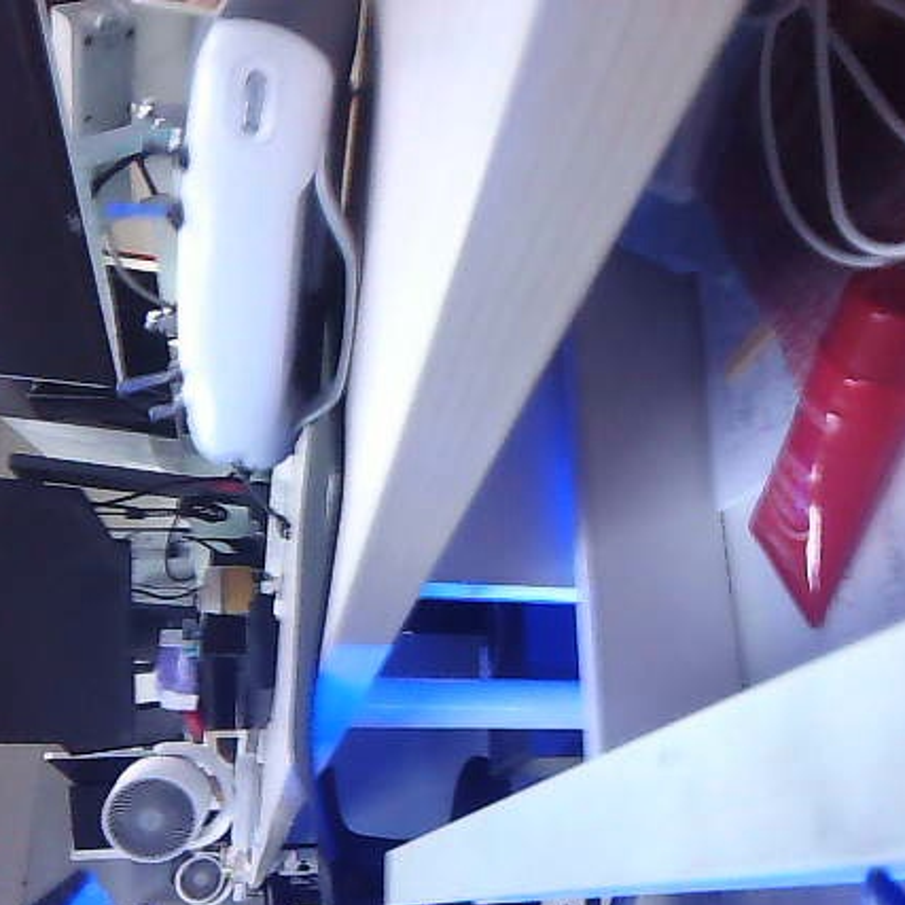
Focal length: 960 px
Input: Can you tell me if the fan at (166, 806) is narrow enough for a gripper that opens to 10 centimeters? (Y/N)
Output: N
Input: To reach the white controller, which is stationary, would the fan move closer to the camera or farther from the camera?
Output: closer
Input: On the screen, which way vertically is the fan from the white controller? Up or down?
Output: down
